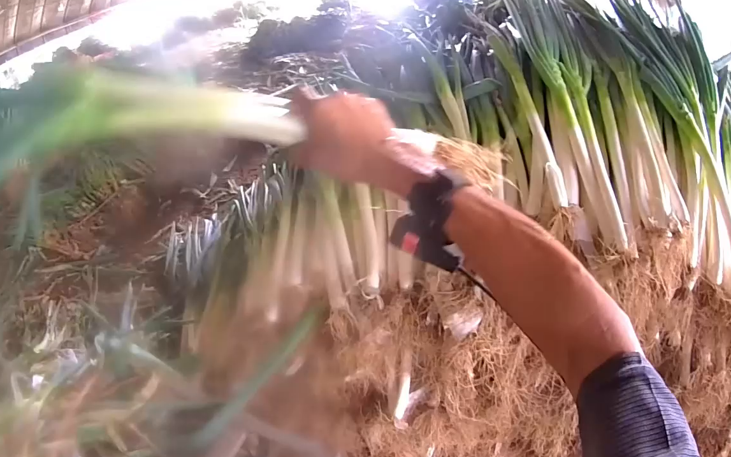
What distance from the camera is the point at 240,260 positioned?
1062mm

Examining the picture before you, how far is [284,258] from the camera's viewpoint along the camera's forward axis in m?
0.856

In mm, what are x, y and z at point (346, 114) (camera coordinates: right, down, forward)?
(-15, -104, 349)

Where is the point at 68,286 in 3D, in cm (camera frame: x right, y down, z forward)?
(-114.7, 22.1, 120.2)

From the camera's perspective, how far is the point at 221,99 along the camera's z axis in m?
0.364

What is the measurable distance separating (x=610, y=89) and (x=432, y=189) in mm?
645

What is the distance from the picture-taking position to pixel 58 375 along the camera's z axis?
67.5 centimetres

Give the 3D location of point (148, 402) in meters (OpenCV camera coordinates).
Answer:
(-0.392, 0.327, 0.599)

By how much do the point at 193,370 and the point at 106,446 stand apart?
391 millimetres

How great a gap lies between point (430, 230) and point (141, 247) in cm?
140.5

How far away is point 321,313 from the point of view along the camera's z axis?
2.339 ft

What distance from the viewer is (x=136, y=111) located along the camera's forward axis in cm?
33.6

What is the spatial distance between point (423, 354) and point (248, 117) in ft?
1.608

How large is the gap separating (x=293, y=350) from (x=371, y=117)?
0.516 m

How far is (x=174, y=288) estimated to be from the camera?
1.191 metres

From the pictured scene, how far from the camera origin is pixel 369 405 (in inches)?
27.88

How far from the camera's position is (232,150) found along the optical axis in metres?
1.850
